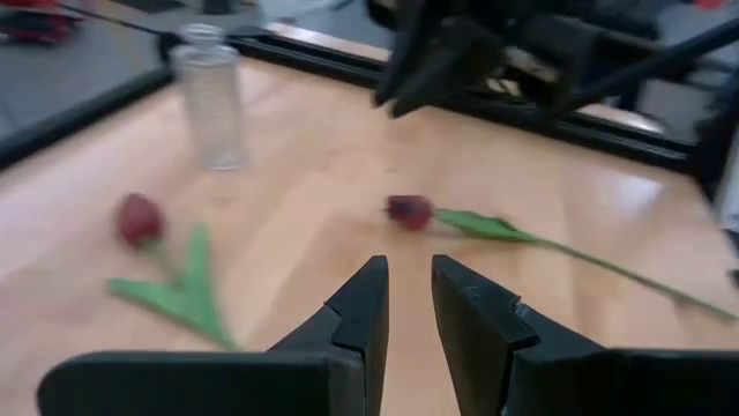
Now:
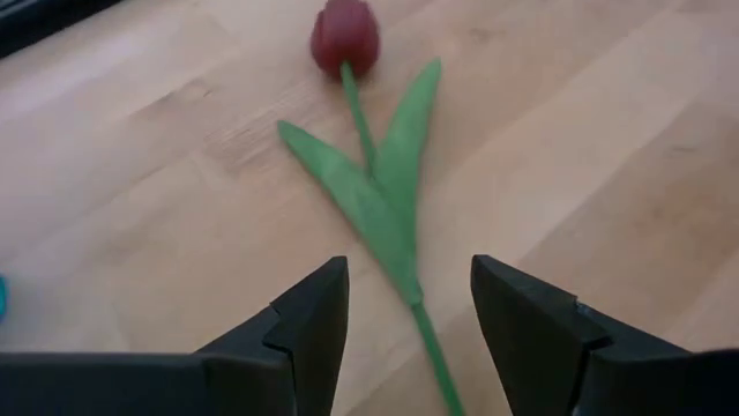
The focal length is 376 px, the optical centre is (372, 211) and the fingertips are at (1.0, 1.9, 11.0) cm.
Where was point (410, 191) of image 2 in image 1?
[206, 289]
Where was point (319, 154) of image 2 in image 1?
[143, 288]
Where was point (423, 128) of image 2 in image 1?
[204, 256]
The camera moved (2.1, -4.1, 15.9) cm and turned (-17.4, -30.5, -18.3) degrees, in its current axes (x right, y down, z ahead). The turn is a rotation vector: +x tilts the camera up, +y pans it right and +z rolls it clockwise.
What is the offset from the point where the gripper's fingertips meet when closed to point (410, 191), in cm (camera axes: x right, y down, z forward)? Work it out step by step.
In image 1: (206, 289)
Lens distortion: small
Without the rotation = (206, 289) rotated by (17.4, 30.5, 18.3) degrees = (418, 151)
Shift in y = 151 - 191 = -40 px
Pixels from centre = 151 - 211 = -60 px
Depth = (focal length * move down - pixels from centre * move ahead) / shift = (376 * (-4.1) - (-60) * 15.9) / (-40) = (-1541.6 - (-954)) / (-40) = -587.6 / (-40) = 14.7 cm
Right of the camera = (x - centre x) * depth / focal length = (410 - 372) * 14.7 / 376 = 1.5 cm
Down from the camera = (y - centre y) * depth / focal length = (191 - 211) * 14.7 / 376 = -0.8 cm
From the fingertips = (right, down, depth) - fingertips = (1.5, -0.8, 14.7) - (1.0, 1.9, 11.0) = (0.5, -2.7, 3.7) cm
Between the fingers? no
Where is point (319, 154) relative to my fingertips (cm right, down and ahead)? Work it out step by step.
In image 1: (143, 288)
Lens distortion: too large to triangulate
Depth ≈ 16.2 cm
Right of the camera = (x - centre x) * depth / focal length = (319 - 372) * 16.2 / 376 = -2.3 cm
Down from the camera = (y - centre y) * depth / focal length = (154 - 211) * 16.2 / 376 = -2.5 cm
From the fingertips = (right, down, depth) - fingertips = (-2.3, -2.5, 16.2) - (1.0, 1.9, 11.0) = (-3.3, -4.4, 5.2) cm
Between the fingers? no
